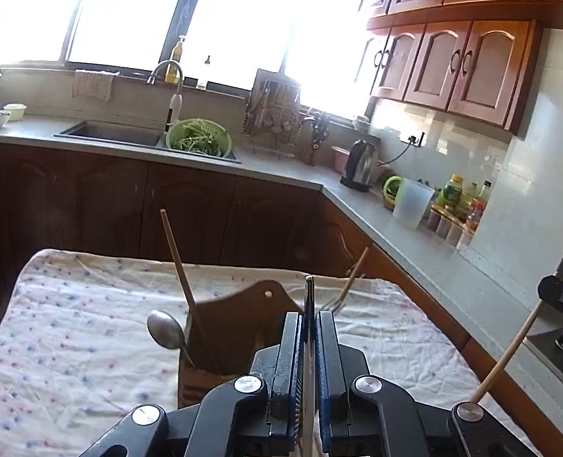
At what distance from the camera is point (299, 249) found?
1506 mm

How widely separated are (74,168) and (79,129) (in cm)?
32.4

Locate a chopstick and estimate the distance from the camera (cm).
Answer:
(178, 262), 29.0 cm

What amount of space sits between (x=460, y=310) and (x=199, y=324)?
593mm

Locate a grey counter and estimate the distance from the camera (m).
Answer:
(364, 218), 1.086 m

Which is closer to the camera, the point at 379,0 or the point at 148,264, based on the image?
the point at 148,264

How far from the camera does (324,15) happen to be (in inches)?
68.67

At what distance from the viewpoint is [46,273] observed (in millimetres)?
462

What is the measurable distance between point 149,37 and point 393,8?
1.325 m

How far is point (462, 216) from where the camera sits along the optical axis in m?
1.195

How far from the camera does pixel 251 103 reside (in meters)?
1.548

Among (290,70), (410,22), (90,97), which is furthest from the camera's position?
(290,70)

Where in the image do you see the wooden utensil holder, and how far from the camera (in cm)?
(235,320), 32.0 cm

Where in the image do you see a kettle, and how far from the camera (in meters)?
(357, 159), 1.449 meters

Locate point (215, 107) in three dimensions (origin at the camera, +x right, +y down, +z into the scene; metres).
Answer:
(-0.356, -0.643, 1.656)

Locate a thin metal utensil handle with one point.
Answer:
(308, 448)

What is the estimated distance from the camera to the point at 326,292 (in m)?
0.661

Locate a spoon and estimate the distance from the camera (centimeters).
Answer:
(164, 330), 23.9 centimeters

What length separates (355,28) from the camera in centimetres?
176.7

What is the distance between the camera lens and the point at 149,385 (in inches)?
13.93

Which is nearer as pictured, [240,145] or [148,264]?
[148,264]

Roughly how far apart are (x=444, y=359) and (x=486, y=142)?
1.070 metres

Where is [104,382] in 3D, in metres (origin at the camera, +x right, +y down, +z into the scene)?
(-0.221, 0.185, 0.331)
